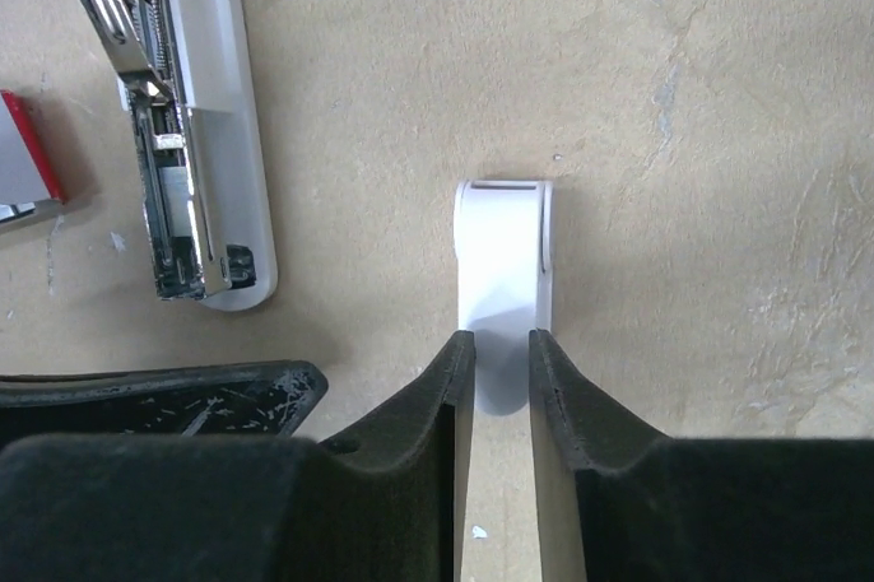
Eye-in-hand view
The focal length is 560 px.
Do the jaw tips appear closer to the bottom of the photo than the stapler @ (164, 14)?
Yes.
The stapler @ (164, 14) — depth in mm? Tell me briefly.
In this image, the depth of the stapler @ (164, 14) is roughly 142 mm.
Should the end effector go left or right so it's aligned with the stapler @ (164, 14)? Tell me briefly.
Measured against the claw, the stapler @ (164, 14) lies left.
